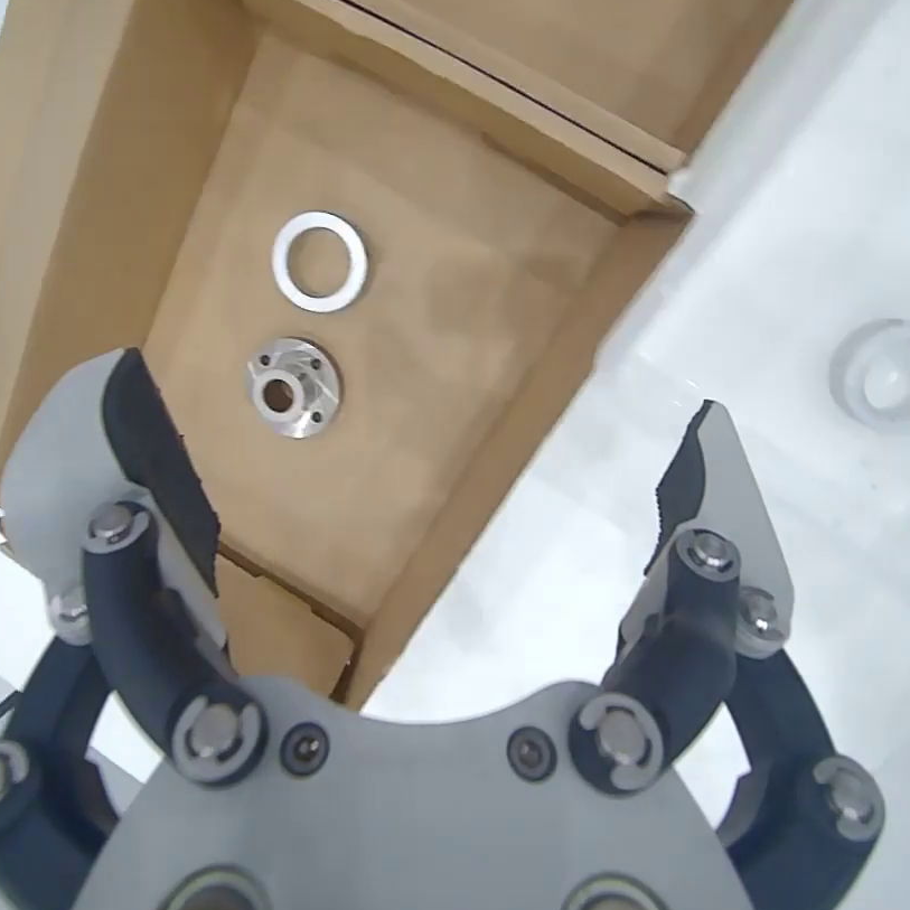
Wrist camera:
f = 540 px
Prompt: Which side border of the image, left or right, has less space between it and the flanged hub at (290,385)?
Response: Left.

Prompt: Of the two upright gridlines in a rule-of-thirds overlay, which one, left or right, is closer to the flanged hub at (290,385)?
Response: Left.

